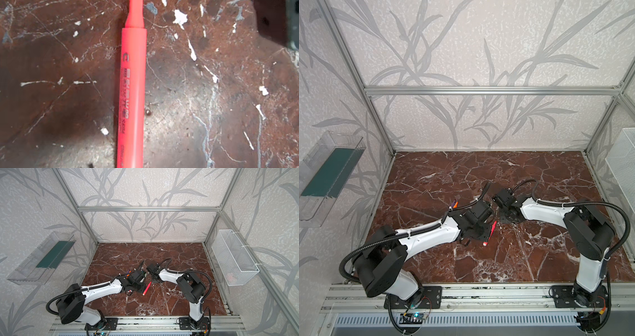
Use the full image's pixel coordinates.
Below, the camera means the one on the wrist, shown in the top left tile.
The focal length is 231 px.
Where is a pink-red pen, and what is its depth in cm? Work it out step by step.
Position in the image: (132, 98)
Endpoints: (119, 92), (144, 93)
Size in pixels = √((144 − 119)² + (93 − 92)²) = 25 px
True size ≈ 1.5 cm
Depth = focal length × true size / size in pixels = 231 × 1.5 / 25 = 13.9 cm
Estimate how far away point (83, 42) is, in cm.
13.9
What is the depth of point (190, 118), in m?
0.157
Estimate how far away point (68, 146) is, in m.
0.140
